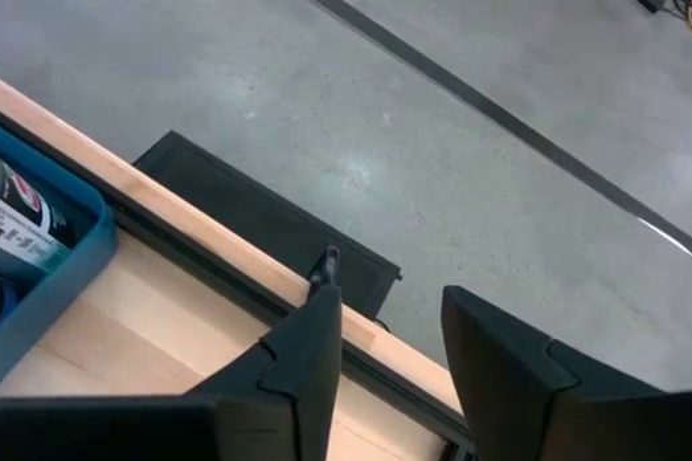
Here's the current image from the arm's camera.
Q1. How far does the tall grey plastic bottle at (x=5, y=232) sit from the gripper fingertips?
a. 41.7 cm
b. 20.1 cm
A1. b

